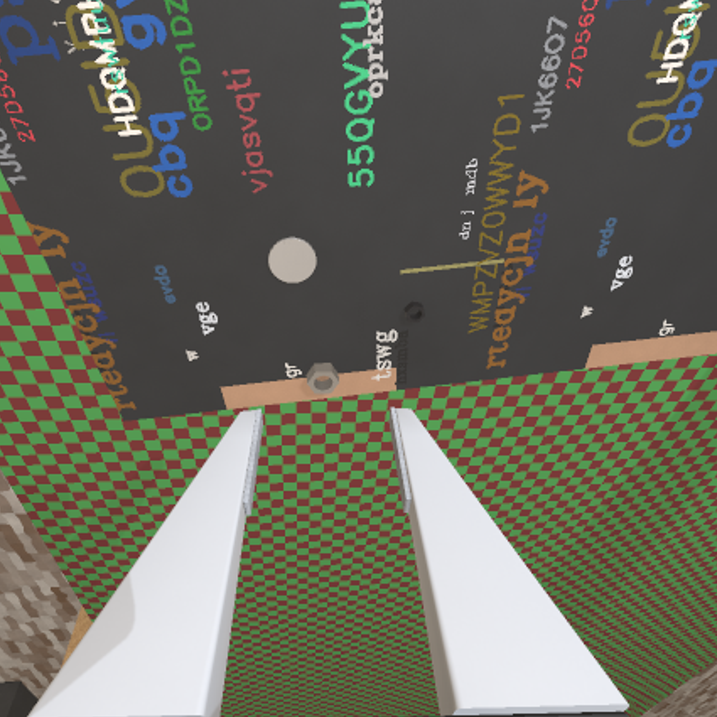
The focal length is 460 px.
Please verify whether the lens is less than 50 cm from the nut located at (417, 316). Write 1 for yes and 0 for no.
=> 1
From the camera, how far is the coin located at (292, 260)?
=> Close to 22.1 cm.
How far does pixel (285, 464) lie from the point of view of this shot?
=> 31.1 cm from the camera.
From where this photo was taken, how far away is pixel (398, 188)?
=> The depth is 21.0 cm.
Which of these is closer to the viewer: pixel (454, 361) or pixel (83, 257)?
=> That would be pixel (83, 257).
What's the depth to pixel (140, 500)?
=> That's 31.4 cm.
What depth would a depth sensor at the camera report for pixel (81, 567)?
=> 35.3 cm from the camera.
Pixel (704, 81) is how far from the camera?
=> It's about 20.2 cm away.
